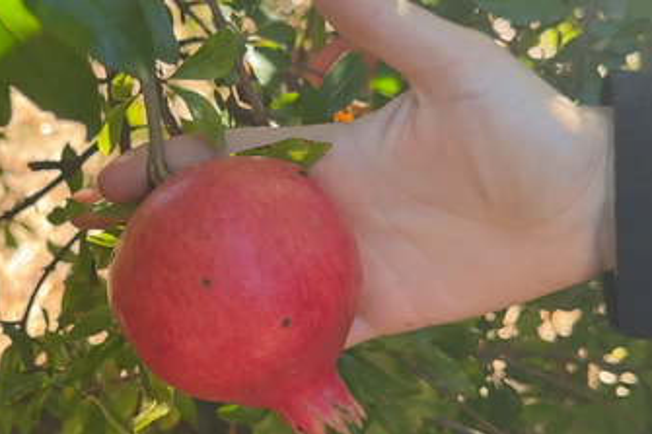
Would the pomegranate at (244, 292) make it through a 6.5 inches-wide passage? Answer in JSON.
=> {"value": true}
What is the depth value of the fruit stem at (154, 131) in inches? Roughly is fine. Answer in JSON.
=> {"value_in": 12}
